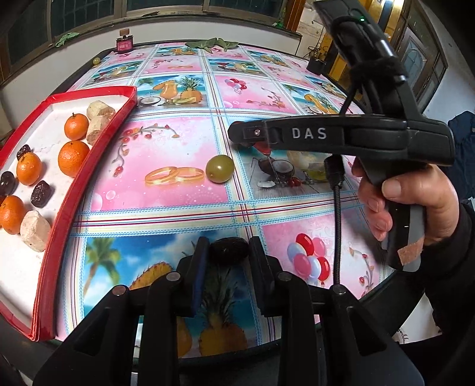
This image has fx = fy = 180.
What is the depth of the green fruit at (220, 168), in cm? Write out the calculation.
True size ≈ 2.4 cm
Opposite edges: (220, 154), (220, 183)
Size in the image = 183 - 154 = 29 px
Depth = focal length × true size / size in the image = 180 × 2.4 / 29 = 14.9 cm
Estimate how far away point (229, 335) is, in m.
0.10
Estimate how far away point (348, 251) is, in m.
0.14
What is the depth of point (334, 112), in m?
0.32
